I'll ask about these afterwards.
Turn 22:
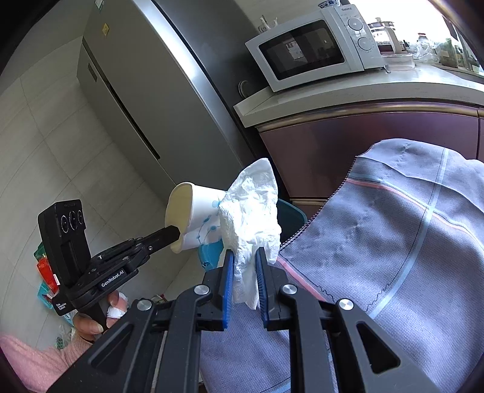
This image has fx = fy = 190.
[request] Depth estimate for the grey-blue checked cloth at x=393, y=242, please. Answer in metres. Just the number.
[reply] 0.136
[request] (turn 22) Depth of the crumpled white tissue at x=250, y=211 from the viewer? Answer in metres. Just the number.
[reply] 0.125
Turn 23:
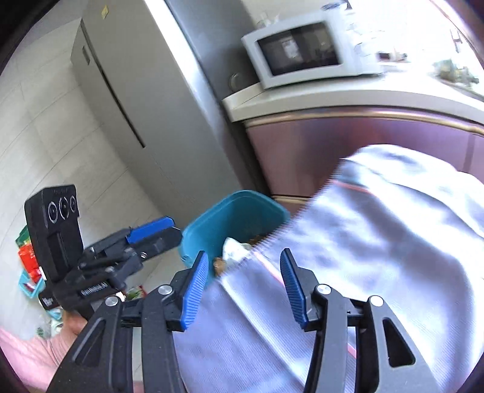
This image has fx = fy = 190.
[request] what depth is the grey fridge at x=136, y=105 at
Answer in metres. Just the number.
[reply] 0.593
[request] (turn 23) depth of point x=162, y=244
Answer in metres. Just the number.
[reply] 0.151
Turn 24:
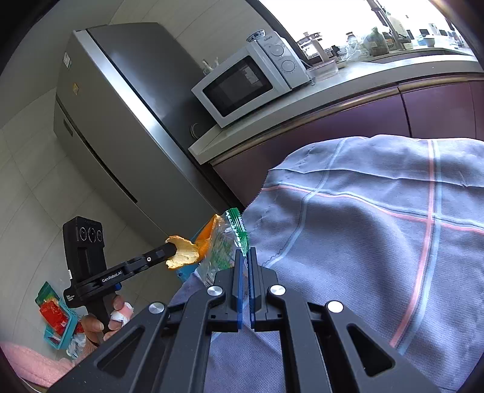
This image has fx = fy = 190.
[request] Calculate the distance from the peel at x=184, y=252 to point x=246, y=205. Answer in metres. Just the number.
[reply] 0.602
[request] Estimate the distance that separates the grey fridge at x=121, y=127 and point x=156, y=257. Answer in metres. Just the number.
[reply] 0.661
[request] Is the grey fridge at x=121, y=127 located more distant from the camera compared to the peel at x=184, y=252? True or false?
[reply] True
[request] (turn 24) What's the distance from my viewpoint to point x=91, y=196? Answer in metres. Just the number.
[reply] 1.054
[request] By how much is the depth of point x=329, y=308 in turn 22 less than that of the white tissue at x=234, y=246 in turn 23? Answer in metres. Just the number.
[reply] 0.301
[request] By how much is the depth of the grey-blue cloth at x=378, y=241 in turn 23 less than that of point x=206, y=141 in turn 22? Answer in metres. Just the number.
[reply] 0.431
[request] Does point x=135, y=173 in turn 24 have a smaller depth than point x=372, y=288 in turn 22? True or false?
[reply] False
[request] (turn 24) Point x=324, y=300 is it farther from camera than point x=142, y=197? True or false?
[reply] False
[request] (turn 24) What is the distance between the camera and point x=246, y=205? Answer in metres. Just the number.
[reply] 0.821
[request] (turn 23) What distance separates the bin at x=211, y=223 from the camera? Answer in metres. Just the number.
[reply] 0.431
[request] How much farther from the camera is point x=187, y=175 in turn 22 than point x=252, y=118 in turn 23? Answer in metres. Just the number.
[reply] 0.270
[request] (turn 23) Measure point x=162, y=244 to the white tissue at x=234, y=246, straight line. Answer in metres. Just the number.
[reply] 0.226
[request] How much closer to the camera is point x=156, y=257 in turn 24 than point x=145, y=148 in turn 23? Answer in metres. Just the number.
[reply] 0.590
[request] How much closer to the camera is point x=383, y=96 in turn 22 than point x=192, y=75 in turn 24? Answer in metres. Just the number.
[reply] 0.531
